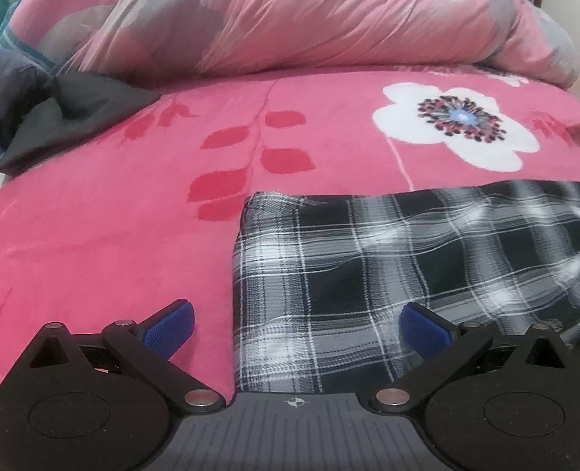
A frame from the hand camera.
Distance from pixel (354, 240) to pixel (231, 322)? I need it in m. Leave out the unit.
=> 0.080
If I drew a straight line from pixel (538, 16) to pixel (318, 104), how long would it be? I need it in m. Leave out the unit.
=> 0.744
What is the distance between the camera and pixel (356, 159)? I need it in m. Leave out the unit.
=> 0.286
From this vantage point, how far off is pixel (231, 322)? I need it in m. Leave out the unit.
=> 0.164
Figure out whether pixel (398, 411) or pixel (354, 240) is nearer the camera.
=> pixel (398, 411)
